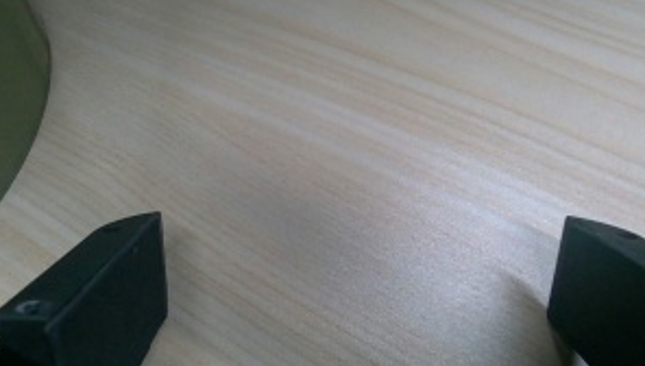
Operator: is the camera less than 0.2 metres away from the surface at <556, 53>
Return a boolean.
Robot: true
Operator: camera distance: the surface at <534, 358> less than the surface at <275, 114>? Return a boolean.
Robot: true
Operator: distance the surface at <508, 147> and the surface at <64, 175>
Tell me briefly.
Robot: Straight-line distance, the surface at <508, 147> to the surface at <64, 175>: 0.112 metres.
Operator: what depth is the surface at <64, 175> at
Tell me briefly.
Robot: The surface at <64, 175> lies at roughly 0.116 metres from the camera.
